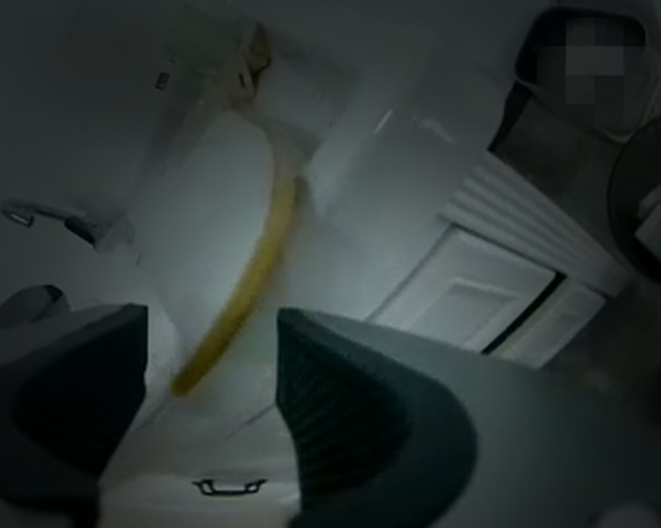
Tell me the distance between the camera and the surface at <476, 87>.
4.3 inches
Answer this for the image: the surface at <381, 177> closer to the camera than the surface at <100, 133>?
yes
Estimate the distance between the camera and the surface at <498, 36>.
23.6 inches
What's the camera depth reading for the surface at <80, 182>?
20.2 inches
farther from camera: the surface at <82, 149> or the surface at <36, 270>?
the surface at <36, 270>
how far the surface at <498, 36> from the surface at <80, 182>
35.9 inches
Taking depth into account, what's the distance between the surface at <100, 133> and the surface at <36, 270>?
18.0 inches
